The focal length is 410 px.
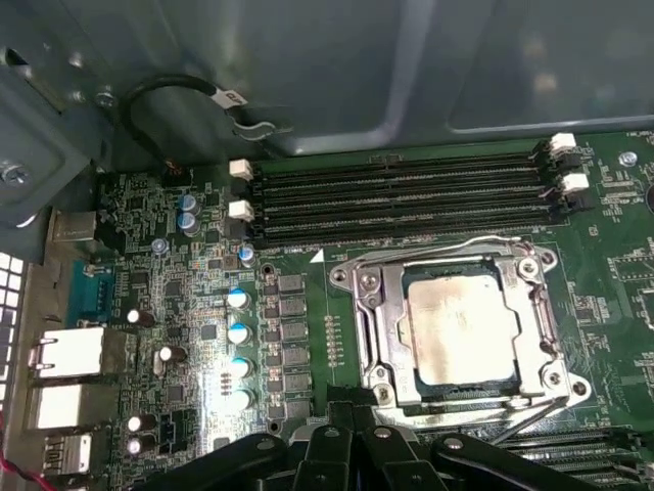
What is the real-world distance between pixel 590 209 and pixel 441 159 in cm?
6.8

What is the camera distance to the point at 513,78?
163 millimetres

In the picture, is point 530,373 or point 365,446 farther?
point 530,373

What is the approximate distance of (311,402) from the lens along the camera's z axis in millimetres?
168

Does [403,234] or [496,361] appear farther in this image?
[403,234]

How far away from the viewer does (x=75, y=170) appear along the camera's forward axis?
0.479 ft

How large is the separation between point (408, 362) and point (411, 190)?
0.08m

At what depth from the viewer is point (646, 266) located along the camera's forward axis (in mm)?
182

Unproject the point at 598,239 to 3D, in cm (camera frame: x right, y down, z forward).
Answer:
(12.7, -0.5, 18.7)

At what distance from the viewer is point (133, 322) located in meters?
0.17

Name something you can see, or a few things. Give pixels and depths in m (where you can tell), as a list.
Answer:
- black cable (172, 81)
- cpu (465, 329): 0.168 m

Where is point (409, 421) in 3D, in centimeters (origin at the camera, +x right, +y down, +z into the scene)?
(3.4, 6.9, 16.4)

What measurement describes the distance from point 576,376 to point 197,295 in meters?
0.17

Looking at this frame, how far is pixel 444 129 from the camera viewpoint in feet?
0.64

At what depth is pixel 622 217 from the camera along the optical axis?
19.0cm

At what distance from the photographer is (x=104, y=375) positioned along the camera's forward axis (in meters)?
0.15

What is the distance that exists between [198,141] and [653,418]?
22.8cm

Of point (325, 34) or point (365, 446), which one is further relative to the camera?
point (325, 34)
